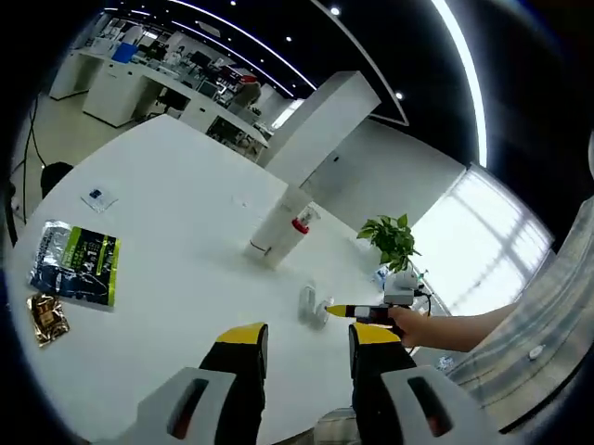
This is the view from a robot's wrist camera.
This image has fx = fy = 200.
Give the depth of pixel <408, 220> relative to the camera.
240.0cm
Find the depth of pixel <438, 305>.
175.4cm
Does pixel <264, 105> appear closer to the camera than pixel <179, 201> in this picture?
nope
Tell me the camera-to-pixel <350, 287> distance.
69.7cm
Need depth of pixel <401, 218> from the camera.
109.7cm
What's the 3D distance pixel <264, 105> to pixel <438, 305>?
625.3cm
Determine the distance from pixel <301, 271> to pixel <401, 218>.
84.0cm
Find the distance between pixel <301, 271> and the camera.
54.0cm
